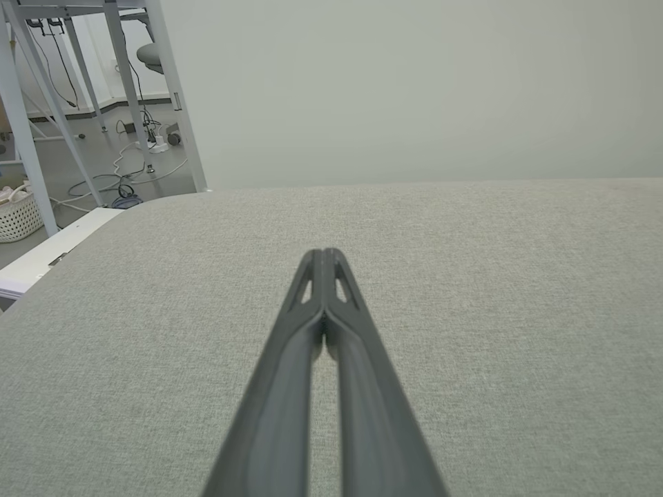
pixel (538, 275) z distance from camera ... 29.6 cm.
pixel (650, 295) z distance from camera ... 27.2 cm.
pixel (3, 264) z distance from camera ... 104.4 cm.
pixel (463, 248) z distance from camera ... 33.1 cm.
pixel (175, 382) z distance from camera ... 23.2 cm.
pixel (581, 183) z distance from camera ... 46.3 cm.
